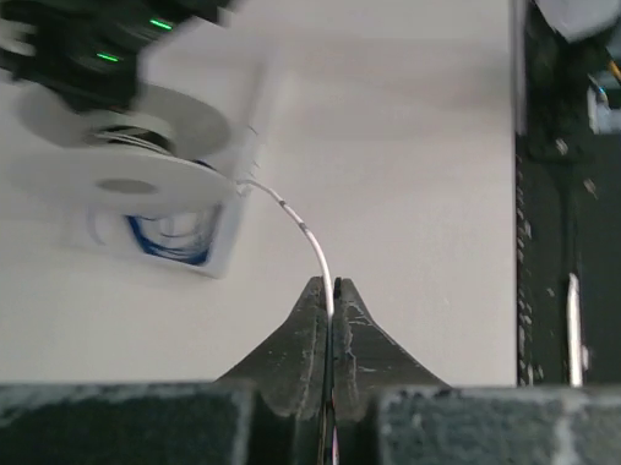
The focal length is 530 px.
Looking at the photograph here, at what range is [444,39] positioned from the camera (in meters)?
0.657

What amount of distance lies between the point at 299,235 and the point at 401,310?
14.5 cm

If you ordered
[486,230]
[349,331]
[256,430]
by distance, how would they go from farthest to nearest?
[486,230] > [349,331] > [256,430]

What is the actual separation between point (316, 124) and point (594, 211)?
337 mm

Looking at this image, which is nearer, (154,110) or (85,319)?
(154,110)

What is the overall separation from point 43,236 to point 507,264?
1.843 feet

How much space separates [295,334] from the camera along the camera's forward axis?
10.0 cm

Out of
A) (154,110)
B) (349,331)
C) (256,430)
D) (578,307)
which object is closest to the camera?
(256,430)

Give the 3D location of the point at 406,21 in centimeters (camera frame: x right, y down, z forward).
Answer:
(12.5, -27.5, 67.4)

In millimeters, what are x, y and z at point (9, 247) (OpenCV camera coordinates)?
(-379, 19, 680)

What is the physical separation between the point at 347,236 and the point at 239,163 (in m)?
0.162

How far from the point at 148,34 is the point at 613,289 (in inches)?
19.63

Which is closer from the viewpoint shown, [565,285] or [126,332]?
[565,285]

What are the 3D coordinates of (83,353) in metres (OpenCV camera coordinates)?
(-0.261, 0.139, 0.621)

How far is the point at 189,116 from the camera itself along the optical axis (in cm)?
47.0

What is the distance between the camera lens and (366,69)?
2.179ft

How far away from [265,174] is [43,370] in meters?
0.343

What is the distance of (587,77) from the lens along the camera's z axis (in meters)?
0.533

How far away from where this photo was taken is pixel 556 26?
18.75 inches

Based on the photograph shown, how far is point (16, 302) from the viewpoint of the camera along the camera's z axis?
656mm

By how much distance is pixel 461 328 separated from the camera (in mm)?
554

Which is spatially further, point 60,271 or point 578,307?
point 60,271

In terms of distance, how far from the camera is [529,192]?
58.0 cm
